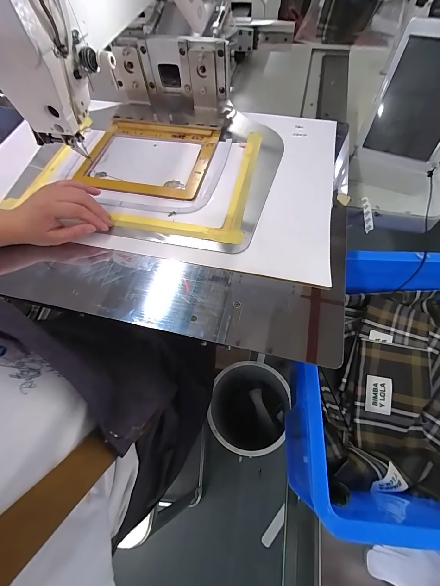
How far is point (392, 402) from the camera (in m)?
0.438
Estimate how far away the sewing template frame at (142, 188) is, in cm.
44.9
